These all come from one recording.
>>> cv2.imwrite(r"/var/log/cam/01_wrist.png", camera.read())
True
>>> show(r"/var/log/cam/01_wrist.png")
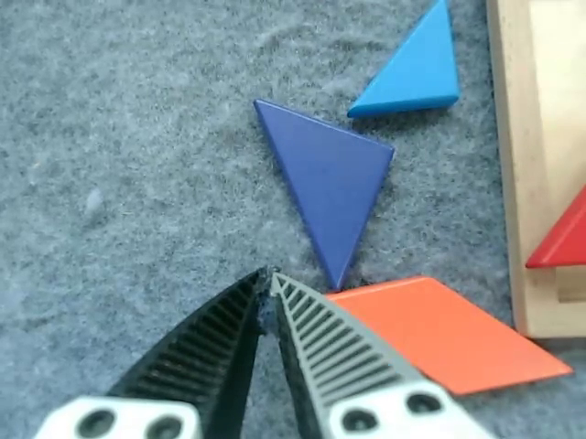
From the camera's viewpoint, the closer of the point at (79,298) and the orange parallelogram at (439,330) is the orange parallelogram at (439,330).
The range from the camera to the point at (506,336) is 0.118 metres.
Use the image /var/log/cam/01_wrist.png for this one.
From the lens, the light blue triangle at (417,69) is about 0.127 metres away.
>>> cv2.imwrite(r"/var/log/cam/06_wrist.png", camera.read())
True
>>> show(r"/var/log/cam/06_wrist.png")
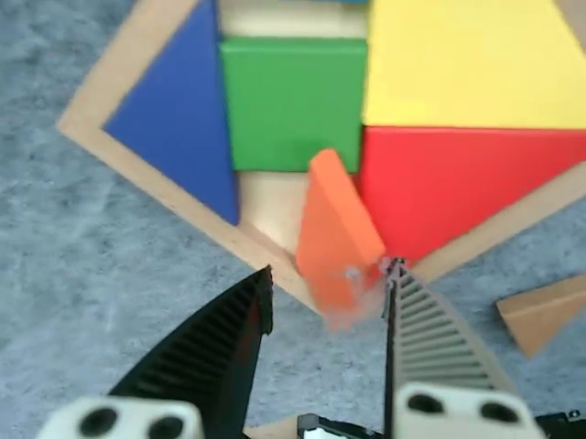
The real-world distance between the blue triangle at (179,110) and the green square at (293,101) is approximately 0.030 metres.
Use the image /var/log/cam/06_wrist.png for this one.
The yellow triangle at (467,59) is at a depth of 0.099 metres.
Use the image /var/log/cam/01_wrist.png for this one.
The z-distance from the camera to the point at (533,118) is 0.123 metres.
